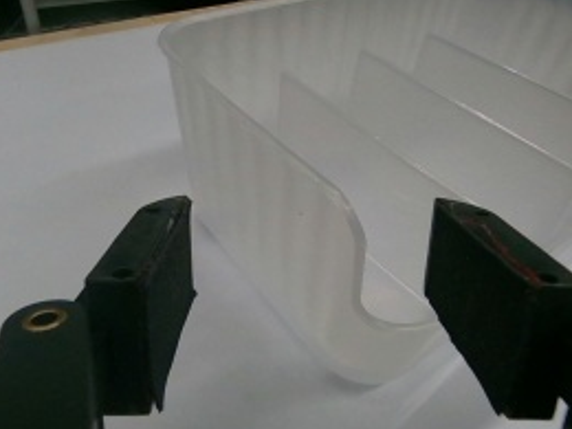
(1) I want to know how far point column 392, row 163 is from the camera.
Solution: Roughly 189mm from the viewpoint.
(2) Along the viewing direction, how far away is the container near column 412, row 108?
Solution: 237mm or so.
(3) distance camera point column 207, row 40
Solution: Its depth is about 197mm.
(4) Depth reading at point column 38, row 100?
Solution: The camera is 301mm from point column 38, row 100.
